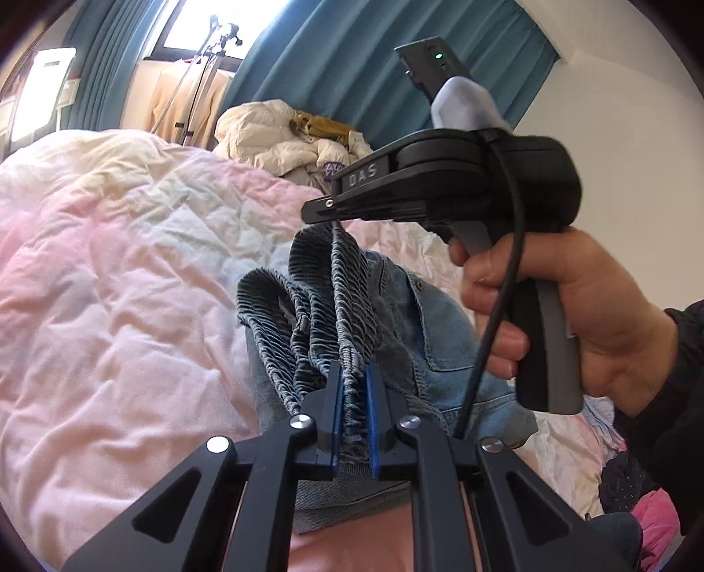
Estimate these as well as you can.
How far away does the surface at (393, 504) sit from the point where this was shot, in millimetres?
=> Its depth is about 175 millimetres.
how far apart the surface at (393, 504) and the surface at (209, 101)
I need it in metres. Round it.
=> I get 1.61 metres.
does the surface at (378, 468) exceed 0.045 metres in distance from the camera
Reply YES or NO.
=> YES.
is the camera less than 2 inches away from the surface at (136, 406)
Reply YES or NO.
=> NO.
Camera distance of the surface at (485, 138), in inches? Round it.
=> Maybe 3 inches.
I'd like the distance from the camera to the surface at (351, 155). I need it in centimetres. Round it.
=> 106 centimetres or so.
